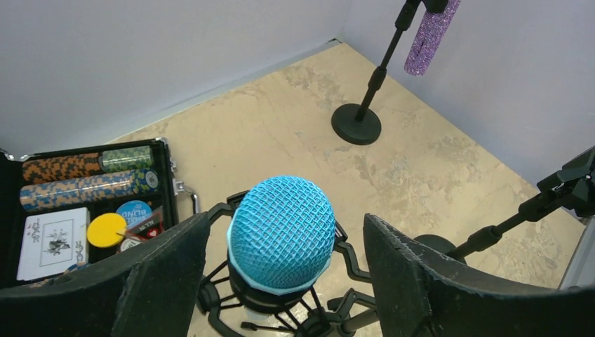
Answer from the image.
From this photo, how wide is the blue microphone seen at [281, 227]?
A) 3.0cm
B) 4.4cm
B) 4.4cm
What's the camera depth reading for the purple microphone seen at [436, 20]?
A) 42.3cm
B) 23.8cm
A) 42.3cm
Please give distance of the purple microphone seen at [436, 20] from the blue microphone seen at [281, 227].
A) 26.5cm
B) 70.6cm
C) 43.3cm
C) 43.3cm
